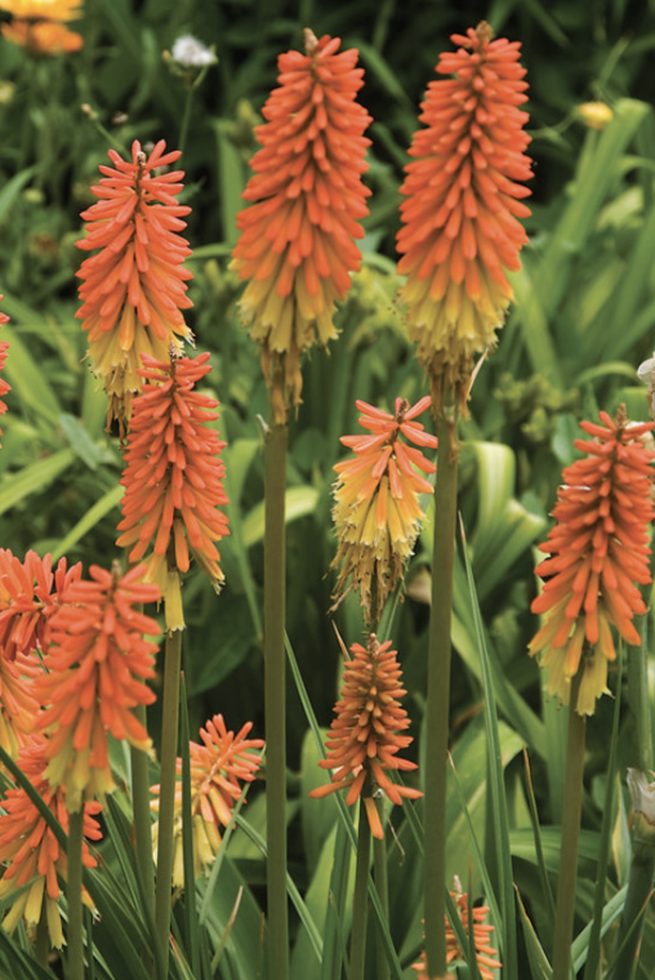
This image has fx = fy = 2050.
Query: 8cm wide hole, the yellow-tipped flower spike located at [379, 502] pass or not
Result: yes
